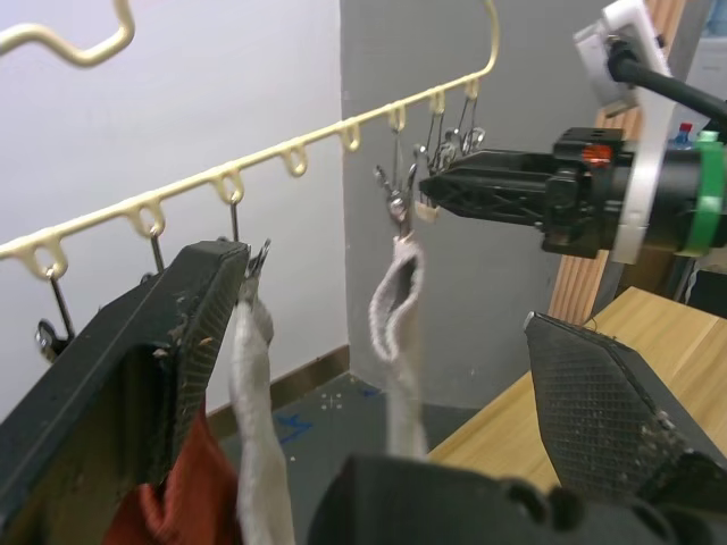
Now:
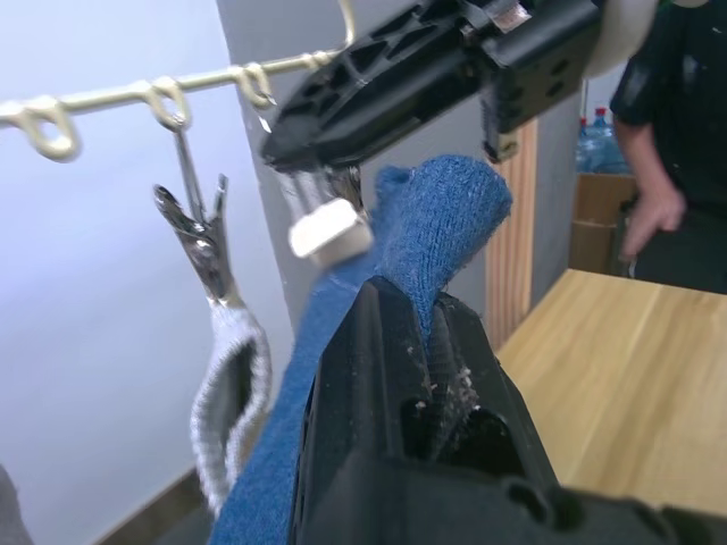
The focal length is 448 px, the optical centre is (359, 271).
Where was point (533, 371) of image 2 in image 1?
hidden
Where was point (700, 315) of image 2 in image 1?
out of view
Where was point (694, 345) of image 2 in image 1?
out of view
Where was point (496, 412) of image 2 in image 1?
on the gripper
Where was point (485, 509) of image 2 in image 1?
on the gripper
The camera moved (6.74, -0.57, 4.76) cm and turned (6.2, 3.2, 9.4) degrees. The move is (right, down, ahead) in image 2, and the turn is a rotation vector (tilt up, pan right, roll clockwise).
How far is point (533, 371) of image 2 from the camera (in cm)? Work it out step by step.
Match in image 1: hidden, so can't triangulate
Depth by eye ~ 36.4 cm
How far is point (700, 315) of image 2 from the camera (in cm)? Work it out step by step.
Match in image 1: out of view, so can't triangulate
Depth by eye ~ 35.0 cm
